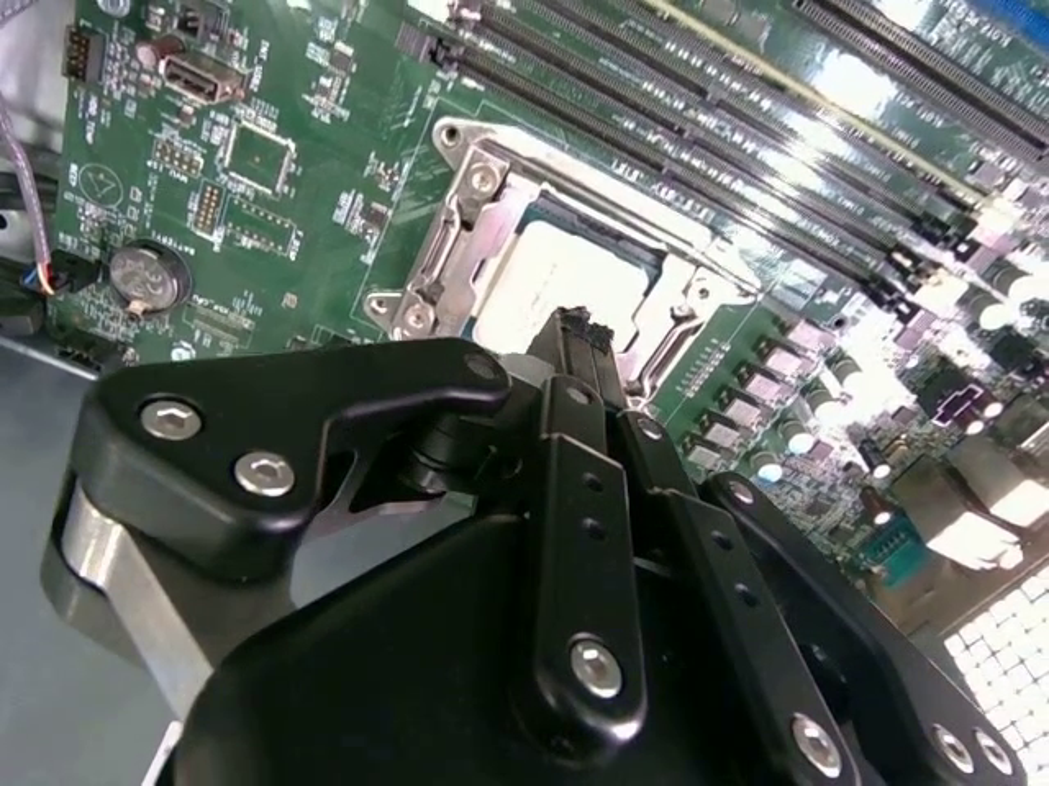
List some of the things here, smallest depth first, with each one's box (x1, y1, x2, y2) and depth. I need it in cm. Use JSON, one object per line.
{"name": "silver cylindrical capacitor", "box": [134, 34, 185, 70], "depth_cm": 15.3}
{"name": "black memory slot", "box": [793, 0, 1049, 172], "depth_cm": 15.4}
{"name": "black memory slot", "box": [533, 0, 944, 196], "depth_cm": 15.6}
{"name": "black memory slot", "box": [477, 8, 895, 259], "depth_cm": 16.7}
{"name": "black memory slot", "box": [520, 0, 923, 226], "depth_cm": 17.0}
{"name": "black memory slot", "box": [434, 41, 872, 287], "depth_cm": 17.4}
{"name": "green circuit board", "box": [49, 0, 1049, 558], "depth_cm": 17.6}
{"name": "silver cylindrical capacitor", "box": [992, 265, 1049, 303], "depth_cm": 17.8}
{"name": "silver cylindrical capacitor", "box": [962, 287, 1013, 331], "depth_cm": 18.2}
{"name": "silver cylindrical capacitor", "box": [974, 391, 1005, 419], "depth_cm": 19.4}
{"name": "silver cylindrical capacitor", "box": [829, 355, 865, 395], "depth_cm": 19.6}
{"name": "silver cylindrical capacitor", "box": [954, 408, 987, 436], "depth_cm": 19.8}
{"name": "silver cylindrical capacitor", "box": [805, 386, 842, 424], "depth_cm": 20.1}
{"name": "silver cylindrical capacitor", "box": [779, 419, 816, 455], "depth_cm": 20.8}
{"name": "silver cylindrical capacitor", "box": [856, 437, 892, 480], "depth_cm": 20.8}
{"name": "silver cylindrical capacitor", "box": [747, 450, 783, 483], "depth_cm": 21.5}
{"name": "silver cylindrical capacitor", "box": [859, 486, 895, 526], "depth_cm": 22.0}

